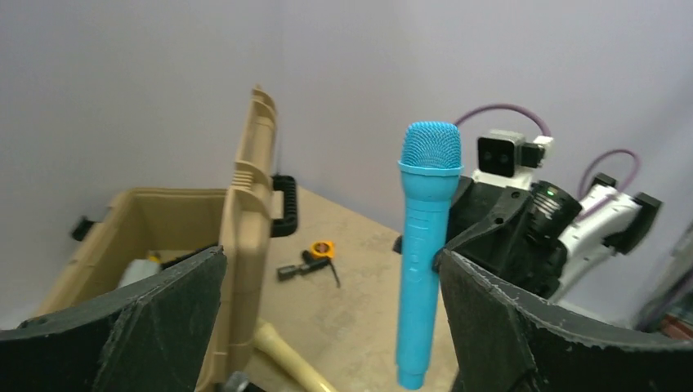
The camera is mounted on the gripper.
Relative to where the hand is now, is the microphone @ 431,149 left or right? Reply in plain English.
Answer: From the hand's current position, the microphone @ 431,149 is to the right.
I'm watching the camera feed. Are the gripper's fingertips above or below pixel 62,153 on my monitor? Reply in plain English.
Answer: The gripper's fingertips appear below pixel 62,153 in the picture.
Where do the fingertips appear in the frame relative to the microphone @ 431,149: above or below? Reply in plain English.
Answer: In the frame, the fingertips are below the microphone @ 431,149.
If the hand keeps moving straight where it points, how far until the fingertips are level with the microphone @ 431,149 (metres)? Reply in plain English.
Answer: Only counting the approach direction, the microphone @ 431,149 is forward of the fingertip plane by 0.112 metres.
